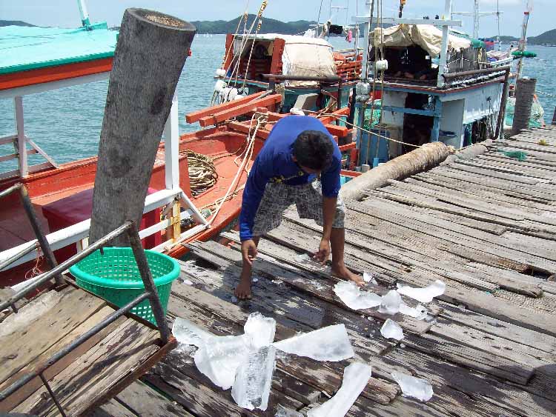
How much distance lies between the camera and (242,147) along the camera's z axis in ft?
29.6

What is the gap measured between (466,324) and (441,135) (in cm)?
1436

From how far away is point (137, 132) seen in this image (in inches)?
114

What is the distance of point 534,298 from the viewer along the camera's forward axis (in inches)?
169

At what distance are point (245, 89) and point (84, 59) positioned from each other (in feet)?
45.5

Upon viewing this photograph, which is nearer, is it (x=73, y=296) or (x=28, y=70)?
(x=73, y=296)

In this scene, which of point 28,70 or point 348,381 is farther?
point 28,70

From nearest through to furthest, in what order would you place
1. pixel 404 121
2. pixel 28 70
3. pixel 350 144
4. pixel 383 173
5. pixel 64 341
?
1. pixel 64 341
2. pixel 28 70
3. pixel 383 173
4. pixel 350 144
5. pixel 404 121

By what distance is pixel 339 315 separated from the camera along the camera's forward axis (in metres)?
3.89

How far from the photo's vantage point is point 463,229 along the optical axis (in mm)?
5750

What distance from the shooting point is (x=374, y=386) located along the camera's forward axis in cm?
303

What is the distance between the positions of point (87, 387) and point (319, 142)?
6.17 feet

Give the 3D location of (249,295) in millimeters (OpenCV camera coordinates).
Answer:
(-220, 675, 4043)

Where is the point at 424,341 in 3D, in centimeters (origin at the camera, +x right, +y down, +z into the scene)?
(100, 91, 359)

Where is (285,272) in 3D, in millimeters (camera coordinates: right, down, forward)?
(67, 556, 4520)

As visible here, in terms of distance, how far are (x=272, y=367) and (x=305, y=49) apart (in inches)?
640

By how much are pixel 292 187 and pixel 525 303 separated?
2092mm

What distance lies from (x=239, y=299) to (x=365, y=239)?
1844 mm

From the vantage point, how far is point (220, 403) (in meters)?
2.82

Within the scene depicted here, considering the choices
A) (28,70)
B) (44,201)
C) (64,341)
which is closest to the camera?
(64,341)

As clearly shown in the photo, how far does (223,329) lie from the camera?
11.7 feet

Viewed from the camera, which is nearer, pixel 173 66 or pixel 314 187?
pixel 173 66

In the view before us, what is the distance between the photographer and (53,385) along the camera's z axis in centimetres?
232
